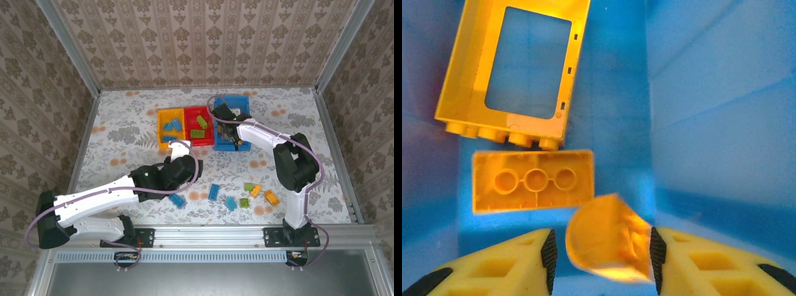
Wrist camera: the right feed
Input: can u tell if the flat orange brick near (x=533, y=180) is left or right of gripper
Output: left
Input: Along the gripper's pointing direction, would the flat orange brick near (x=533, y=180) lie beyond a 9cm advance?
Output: no
